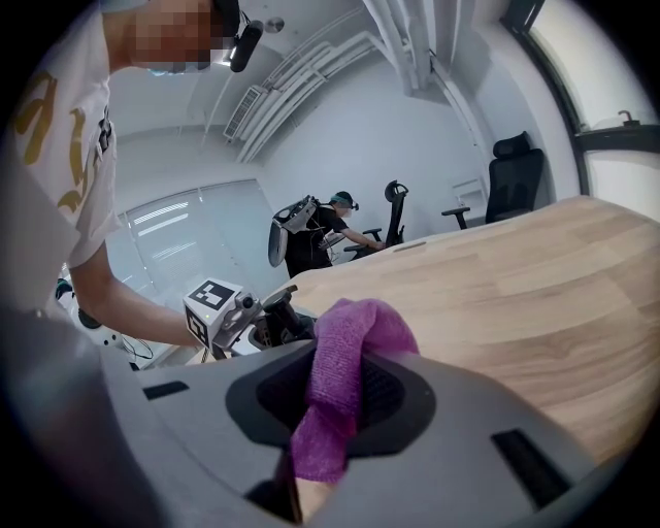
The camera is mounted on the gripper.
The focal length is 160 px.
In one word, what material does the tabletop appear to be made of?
Wood

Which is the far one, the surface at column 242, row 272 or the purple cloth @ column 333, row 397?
surface at column 242, row 272

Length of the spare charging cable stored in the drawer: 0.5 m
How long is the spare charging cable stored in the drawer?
0.5 m

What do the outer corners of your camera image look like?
Dark, with rounded black vignetting

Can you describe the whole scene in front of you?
A purple cloth is held at a grey and black gripper beside a light wooden table. A person in a white shirt stands close by on the left, with a device bearing black-and-white square markers near their hand. Further back, another person in dark clothing leans toward a black chair in a room with pale walls and pipes along the ceiling.

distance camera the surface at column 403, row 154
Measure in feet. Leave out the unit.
5.0

